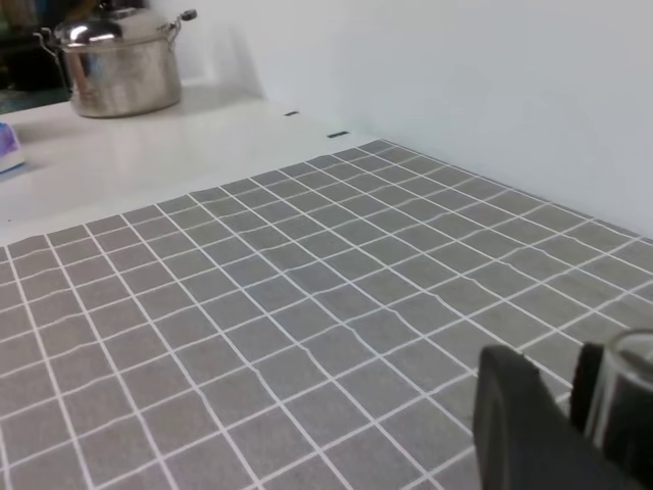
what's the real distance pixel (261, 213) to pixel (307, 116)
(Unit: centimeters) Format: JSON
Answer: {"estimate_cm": 38.5}
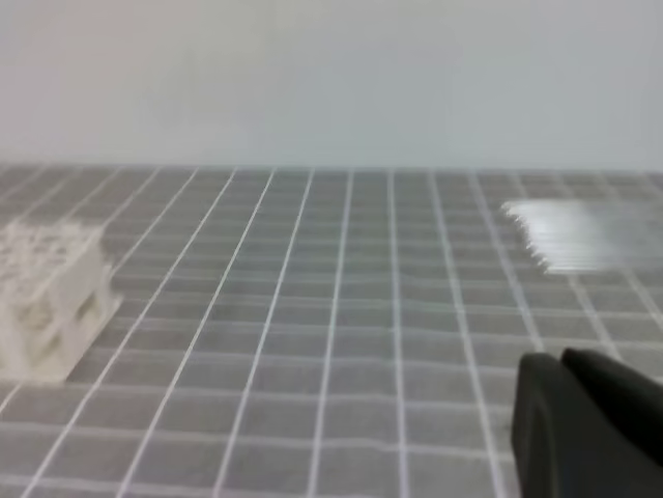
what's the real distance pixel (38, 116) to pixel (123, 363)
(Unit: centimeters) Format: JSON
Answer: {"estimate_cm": 47.4}
